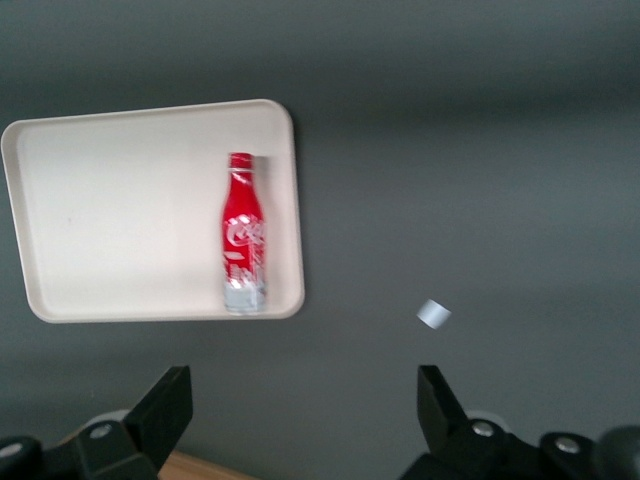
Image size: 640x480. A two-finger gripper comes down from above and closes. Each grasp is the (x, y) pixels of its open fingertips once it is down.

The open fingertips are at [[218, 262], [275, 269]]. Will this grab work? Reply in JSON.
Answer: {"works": true}

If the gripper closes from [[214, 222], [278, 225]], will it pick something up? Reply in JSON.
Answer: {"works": true}

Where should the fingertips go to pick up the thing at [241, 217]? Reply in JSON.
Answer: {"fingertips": [[220, 240], [273, 231]]}

